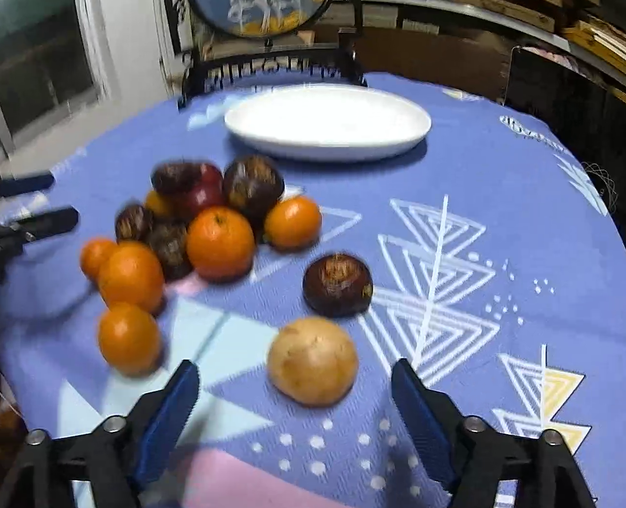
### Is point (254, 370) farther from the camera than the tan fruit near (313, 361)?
yep

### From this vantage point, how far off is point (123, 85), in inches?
Somewhere near 43.2 inches.

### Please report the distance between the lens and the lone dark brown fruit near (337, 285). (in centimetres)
About 16.4 centimetres.

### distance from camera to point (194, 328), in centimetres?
I'd say 16.5 centimetres.

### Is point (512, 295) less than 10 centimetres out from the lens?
nope

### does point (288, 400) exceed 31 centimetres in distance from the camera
nope

